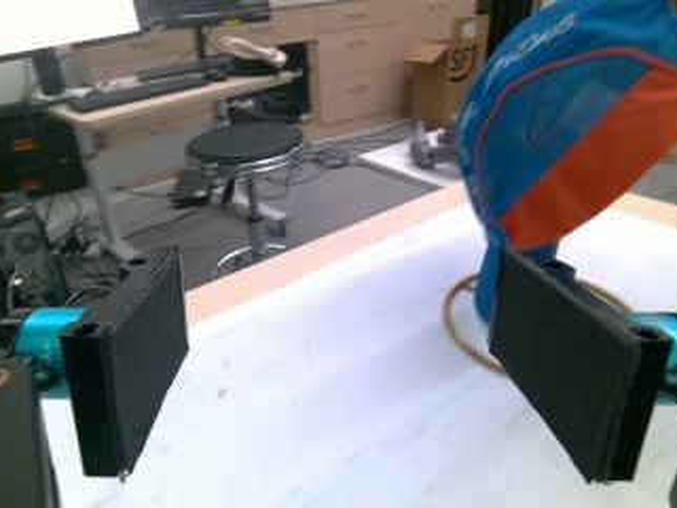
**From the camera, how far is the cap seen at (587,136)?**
I'd say 25.7 cm.

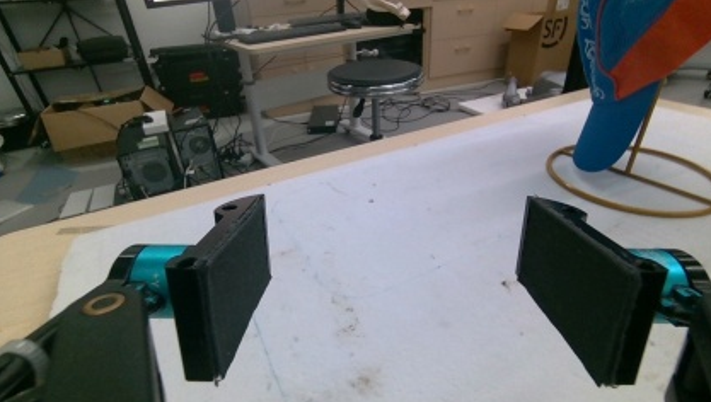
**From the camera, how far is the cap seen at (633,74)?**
I'd say 29.9 cm.

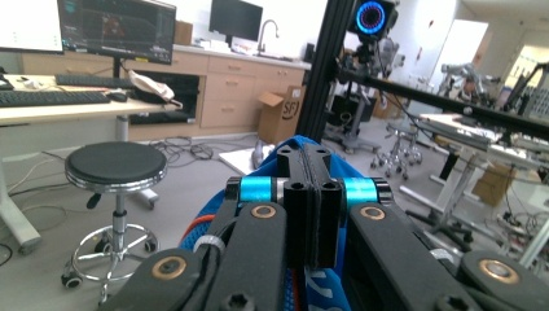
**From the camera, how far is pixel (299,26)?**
I'd say 347.7 cm.

